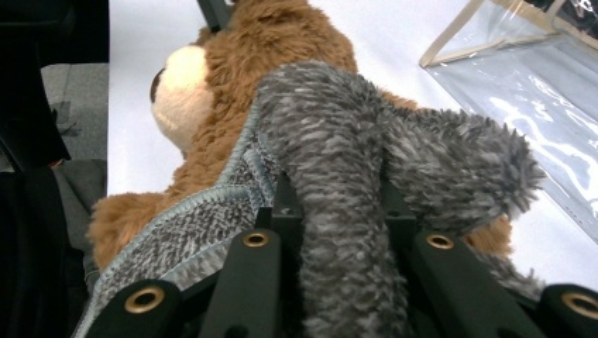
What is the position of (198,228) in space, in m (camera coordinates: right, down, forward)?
(-0.029, 0.017, 0.087)

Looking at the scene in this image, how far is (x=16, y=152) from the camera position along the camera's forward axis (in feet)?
1.400

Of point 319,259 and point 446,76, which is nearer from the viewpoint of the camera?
point 319,259

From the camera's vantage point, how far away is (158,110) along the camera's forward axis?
16.7 cm

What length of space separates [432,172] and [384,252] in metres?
0.032

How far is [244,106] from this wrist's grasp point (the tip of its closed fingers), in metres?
0.068

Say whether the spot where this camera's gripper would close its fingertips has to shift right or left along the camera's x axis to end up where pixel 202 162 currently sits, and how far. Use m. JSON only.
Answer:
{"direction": "left", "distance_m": 0.052}

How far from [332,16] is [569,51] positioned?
279mm

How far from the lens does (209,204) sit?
0.092m

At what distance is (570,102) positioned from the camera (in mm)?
293

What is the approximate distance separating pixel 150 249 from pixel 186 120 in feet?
0.301

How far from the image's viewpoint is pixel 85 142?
1.181 metres

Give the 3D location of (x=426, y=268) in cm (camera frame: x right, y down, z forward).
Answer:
(2.6, 2.0, 6.3)

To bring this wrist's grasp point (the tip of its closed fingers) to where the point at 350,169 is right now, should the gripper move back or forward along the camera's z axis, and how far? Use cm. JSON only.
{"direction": "back", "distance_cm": 3.6}

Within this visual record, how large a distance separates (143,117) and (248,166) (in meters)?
0.225

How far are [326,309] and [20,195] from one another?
369 millimetres

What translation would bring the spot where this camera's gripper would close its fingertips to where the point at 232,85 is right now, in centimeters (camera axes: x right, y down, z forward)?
(-4.3, -5.0, 4.6)

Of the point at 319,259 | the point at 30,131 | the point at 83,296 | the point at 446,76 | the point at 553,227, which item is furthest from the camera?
the point at 30,131

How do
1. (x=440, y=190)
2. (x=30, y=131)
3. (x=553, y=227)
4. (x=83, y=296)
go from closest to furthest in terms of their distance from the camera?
(x=440, y=190) < (x=553, y=227) < (x=83, y=296) < (x=30, y=131)

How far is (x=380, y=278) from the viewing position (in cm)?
6.3

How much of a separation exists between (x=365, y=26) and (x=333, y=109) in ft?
1.143

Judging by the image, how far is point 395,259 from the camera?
72 mm

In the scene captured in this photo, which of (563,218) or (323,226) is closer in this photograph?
(323,226)

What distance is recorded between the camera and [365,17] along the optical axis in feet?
1.301

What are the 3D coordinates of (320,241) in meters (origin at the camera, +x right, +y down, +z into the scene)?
(0.005, 0.016, 0.068)

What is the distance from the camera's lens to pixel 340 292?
0.204 feet

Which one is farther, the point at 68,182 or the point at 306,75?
the point at 68,182
